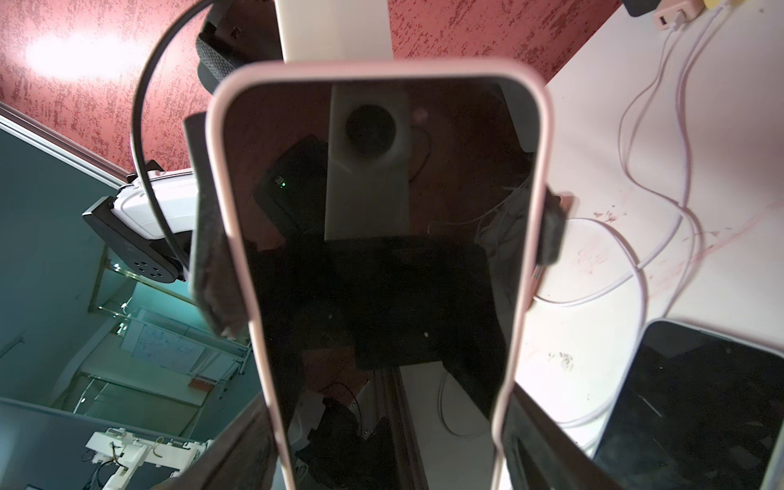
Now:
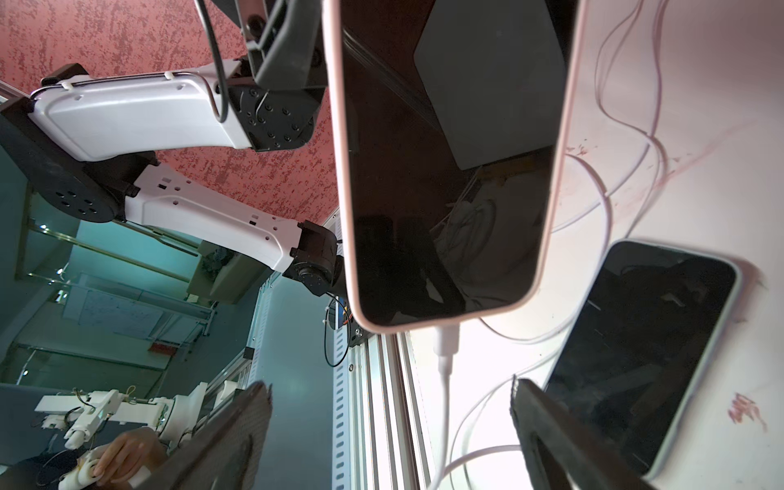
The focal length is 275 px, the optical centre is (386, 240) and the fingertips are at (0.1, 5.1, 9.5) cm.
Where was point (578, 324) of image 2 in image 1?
[616, 410]
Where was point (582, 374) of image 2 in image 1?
[625, 475]
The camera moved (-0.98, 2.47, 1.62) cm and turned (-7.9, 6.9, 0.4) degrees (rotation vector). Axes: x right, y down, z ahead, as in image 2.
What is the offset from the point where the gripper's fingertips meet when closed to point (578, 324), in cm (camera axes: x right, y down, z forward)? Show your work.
Same point in image 1: (616, 410)
Lens distortion: small, but non-square pixels can throw off triangulation
Depth by eye ≈ 22.7 cm
Right of the camera ≈ 15.9 cm
Down from the camera ≈ 6.5 cm
From the fingertips = (right, down, depth) − fingertips = (15.9, 6.5, 22.7) − (0.1, 5.1, 9.5) = (15.8, 1.4, 13.2) cm
Is that point where the fingertips would close? no
